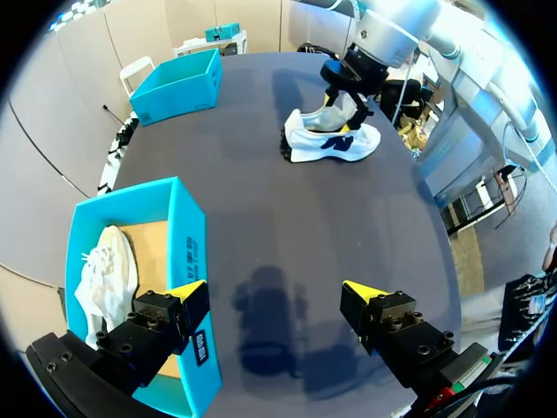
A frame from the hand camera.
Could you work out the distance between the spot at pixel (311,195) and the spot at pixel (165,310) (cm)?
It's about 38.1 cm.
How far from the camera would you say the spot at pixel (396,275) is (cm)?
It's 33.7 cm away.
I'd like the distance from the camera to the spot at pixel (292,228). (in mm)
It's about 377 mm away.
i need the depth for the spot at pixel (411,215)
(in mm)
It's roughly 403 mm from the lens.
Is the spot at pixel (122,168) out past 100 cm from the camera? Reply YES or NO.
NO
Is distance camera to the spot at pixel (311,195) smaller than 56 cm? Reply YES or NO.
YES
